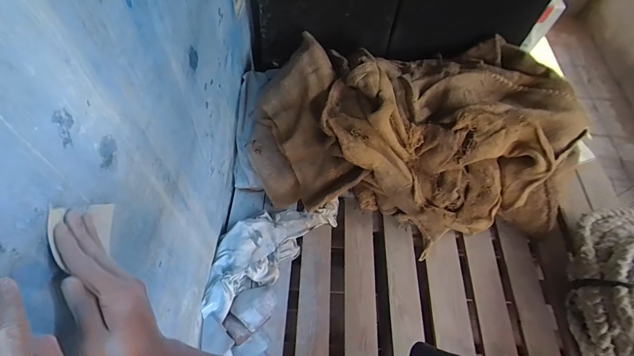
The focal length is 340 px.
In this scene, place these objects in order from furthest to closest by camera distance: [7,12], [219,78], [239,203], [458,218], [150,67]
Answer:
1. [239,203]
2. [458,218]
3. [219,78]
4. [150,67]
5. [7,12]

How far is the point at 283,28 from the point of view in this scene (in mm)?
1038

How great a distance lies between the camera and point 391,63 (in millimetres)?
1058

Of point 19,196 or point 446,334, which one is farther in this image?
point 446,334

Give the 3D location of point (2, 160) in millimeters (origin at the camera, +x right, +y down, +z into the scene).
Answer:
(-241, -14, 260)

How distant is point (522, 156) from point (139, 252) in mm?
869

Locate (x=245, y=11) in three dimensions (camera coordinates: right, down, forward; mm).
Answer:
(-213, -495, 1008)

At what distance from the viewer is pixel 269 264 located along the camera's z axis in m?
0.896

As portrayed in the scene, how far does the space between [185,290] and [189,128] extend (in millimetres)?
322

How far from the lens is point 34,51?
0.928 feet

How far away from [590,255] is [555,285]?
189 mm

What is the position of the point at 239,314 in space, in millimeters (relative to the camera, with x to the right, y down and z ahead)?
(-185, 325, 806)

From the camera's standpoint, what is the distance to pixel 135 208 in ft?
1.532

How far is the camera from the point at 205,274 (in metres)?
0.820

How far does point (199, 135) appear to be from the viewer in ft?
2.295

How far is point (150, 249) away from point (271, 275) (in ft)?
1.375

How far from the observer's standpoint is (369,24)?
100.1cm

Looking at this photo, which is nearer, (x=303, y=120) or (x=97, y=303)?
(x=97, y=303)

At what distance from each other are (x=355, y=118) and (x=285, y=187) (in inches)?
10.78

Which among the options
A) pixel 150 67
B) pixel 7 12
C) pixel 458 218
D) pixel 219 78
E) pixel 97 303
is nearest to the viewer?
pixel 7 12

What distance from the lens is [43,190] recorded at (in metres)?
0.302

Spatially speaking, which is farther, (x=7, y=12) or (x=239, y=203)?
(x=239, y=203)

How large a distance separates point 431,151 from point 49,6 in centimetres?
79.1
